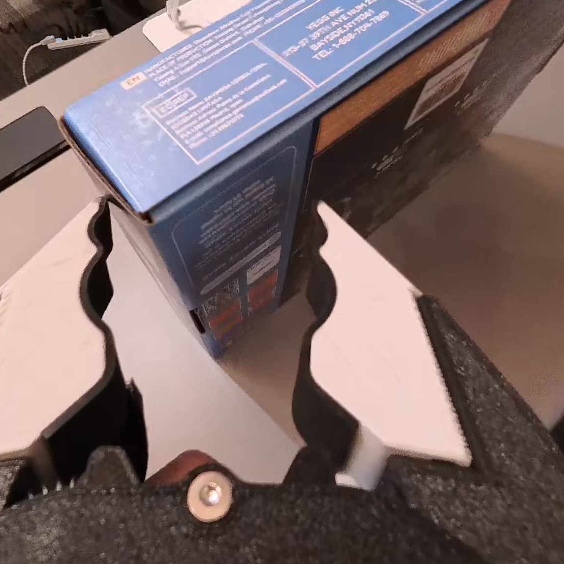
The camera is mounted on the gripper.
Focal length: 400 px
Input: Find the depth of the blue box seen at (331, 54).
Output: Maybe 140 mm.
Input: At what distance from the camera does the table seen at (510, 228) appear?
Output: Estimated at 362 mm.
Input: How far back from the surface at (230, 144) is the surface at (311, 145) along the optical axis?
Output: 26 mm behind.
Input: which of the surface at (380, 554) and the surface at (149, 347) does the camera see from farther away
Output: The surface at (149, 347) lies farther out.
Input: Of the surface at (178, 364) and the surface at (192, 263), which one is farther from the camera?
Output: It's the surface at (178, 364).
